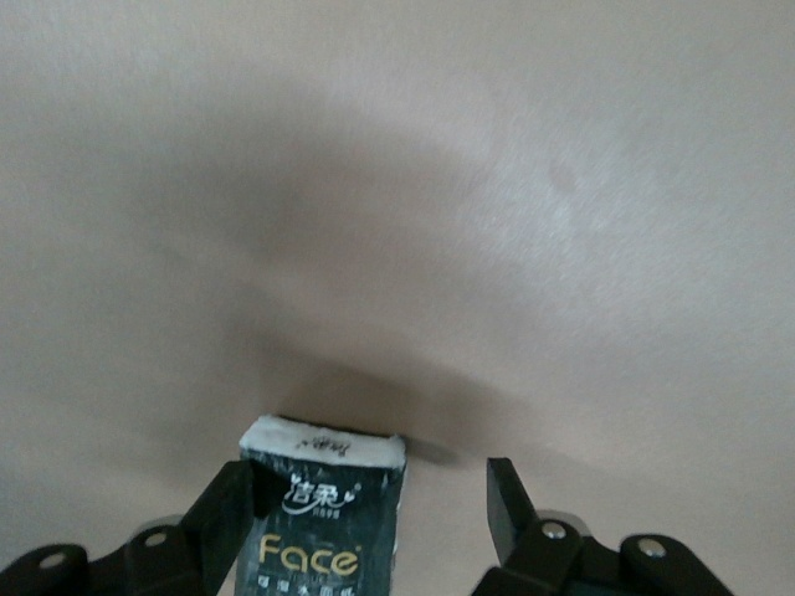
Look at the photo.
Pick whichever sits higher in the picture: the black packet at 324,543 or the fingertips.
the fingertips
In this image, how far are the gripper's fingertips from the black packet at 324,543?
1.0 in
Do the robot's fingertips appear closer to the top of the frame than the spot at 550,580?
yes
